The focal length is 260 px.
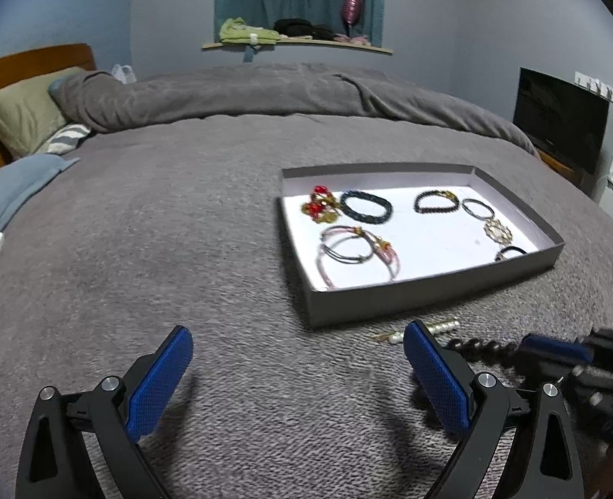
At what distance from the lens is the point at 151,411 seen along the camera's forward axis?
63 millimetres

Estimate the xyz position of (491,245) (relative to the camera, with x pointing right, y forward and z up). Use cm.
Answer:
(20.1, 23.6, 0.5)

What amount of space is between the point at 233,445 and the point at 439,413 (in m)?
0.093

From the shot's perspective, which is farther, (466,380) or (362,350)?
(362,350)

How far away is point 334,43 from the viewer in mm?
1733

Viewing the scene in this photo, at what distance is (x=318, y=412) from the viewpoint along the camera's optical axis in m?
0.117

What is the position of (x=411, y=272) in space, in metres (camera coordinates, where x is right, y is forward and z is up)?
(0.087, 0.207, -0.019)

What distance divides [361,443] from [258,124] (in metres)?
0.641

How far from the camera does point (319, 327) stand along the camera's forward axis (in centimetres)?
16.6

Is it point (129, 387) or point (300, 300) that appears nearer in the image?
point (129, 387)

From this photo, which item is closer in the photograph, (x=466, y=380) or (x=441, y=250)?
(x=466, y=380)

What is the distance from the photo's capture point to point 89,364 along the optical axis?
0.119 meters

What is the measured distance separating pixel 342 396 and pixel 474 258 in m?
0.186

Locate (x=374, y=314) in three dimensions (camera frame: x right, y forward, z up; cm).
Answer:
(4.5, 16.5, -4.2)

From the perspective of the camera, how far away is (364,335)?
0.159 m

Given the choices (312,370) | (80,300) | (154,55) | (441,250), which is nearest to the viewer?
(312,370)

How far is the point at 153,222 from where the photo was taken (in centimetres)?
25.6

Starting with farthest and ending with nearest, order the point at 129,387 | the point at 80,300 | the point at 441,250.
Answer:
1. the point at 441,250
2. the point at 80,300
3. the point at 129,387

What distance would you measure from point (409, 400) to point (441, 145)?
0.577 metres

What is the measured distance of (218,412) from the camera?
0.111m

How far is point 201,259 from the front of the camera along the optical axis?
0.704 feet

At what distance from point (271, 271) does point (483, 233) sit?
9.28 inches

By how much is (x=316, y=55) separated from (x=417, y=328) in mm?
2367
